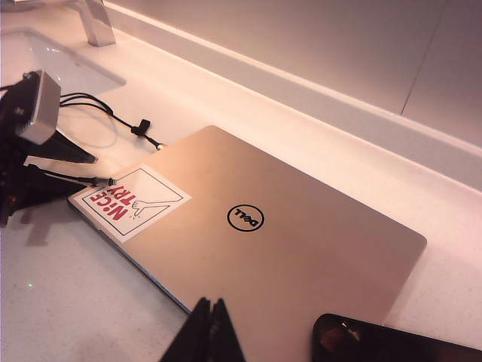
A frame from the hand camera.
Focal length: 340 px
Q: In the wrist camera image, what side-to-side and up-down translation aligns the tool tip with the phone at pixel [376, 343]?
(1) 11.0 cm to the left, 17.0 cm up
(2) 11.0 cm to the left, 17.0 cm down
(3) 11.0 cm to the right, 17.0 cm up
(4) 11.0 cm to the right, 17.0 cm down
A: (4) 11.0 cm to the right, 17.0 cm down
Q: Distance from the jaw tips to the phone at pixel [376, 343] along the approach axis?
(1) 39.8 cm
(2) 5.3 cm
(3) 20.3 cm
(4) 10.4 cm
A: (4) 10.4 cm
